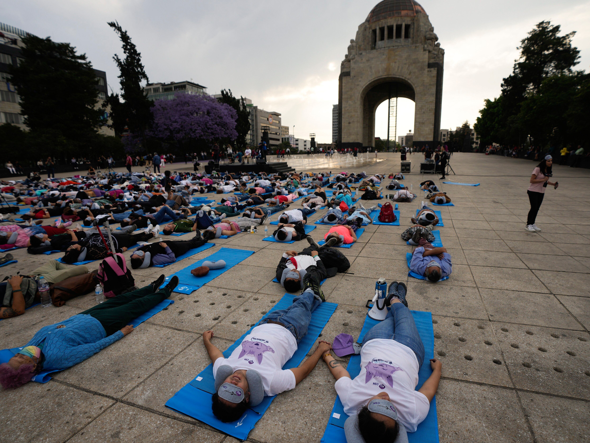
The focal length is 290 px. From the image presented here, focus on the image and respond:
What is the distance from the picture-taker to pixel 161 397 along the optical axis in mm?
2961

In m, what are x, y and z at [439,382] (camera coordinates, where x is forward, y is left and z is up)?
(2.92, -1.48, -1.64)

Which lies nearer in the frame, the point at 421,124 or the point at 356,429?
the point at 356,429

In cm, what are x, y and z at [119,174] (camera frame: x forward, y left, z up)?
(2544, 1508, 404)

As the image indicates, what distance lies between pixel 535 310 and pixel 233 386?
4.24 meters

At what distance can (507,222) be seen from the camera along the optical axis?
8.50 metres

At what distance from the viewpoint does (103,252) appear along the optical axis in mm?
7125

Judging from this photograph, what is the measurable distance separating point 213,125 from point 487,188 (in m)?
34.7

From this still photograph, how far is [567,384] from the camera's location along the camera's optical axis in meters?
2.79

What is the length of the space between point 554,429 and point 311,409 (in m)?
2.05

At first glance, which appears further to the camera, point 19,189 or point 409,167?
point 409,167

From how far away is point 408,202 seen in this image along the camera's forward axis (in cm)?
1210

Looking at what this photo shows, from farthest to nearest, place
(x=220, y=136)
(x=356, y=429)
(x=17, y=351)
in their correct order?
(x=220, y=136) → (x=17, y=351) → (x=356, y=429)

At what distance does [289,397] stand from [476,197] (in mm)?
12837

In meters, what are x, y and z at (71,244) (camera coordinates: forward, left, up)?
(7.74, 5.82, -0.59)

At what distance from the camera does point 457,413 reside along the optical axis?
2.57 metres

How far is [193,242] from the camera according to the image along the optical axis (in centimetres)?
751

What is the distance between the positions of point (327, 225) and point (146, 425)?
7282 millimetres

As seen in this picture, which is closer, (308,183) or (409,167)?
(308,183)

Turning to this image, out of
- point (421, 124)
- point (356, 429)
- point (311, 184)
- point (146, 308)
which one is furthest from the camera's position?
point (421, 124)

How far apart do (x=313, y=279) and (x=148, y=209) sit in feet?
29.8

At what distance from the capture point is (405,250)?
6.68 meters

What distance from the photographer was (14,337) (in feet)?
13.3
